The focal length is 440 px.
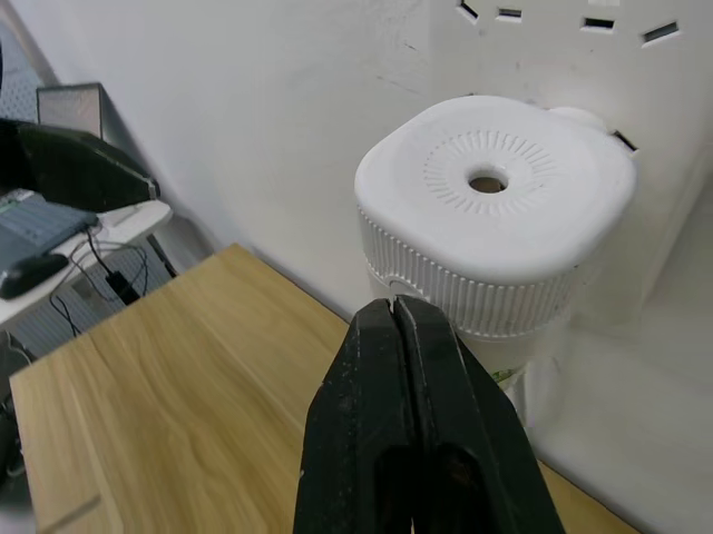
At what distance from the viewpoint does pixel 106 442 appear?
390 mm

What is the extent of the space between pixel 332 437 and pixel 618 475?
259 mm

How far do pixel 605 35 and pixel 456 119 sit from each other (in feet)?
0.132

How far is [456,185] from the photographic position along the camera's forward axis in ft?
0.330

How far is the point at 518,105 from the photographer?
0.116 meters

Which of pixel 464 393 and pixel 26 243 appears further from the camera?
pixel 26 243

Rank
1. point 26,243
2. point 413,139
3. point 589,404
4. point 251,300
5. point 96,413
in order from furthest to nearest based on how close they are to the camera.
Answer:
point 26,243 > point 251,300 > point 96,413 > point 589,404 > point 413,139

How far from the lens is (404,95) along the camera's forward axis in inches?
8.19

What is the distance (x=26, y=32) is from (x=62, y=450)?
1.107 meters

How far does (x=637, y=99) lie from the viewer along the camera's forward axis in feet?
0.356

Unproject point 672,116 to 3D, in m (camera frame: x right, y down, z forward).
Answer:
(0.077, -0.036, 0.105)

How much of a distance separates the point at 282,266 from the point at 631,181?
46.2cm

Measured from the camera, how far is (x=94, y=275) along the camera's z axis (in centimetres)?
74.0

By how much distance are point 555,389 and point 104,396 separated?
0.419m

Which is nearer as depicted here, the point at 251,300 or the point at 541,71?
the point at 541,71

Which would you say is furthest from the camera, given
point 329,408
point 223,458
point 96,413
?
point 96,413

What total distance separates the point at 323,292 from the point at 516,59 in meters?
0.360

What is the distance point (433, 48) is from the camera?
0.480 ft

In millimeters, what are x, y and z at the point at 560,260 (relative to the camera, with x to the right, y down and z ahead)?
(39, -1, 83)

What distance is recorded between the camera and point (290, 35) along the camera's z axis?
0.252m

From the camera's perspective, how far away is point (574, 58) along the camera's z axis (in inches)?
4.49

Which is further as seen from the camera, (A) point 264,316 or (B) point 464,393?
(A) point 264,316

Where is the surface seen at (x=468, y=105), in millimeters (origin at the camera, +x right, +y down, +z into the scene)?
(30, -43, 117)
